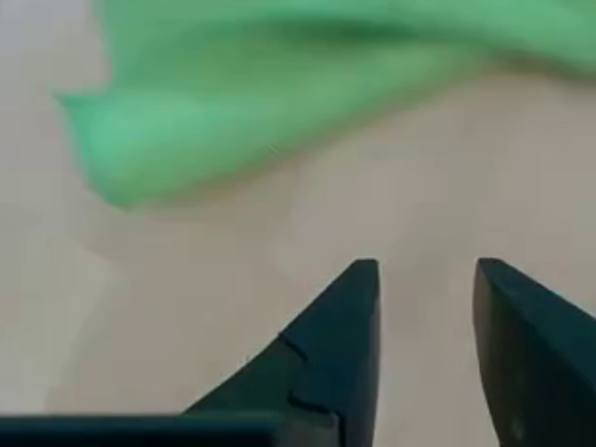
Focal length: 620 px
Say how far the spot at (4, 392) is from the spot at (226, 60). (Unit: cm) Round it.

14

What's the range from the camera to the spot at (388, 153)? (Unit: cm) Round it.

19

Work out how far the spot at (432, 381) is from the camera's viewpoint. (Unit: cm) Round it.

19

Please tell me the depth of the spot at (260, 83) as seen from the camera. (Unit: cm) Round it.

21

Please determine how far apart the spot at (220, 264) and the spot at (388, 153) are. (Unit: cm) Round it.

7

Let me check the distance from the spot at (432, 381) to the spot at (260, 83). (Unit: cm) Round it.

11

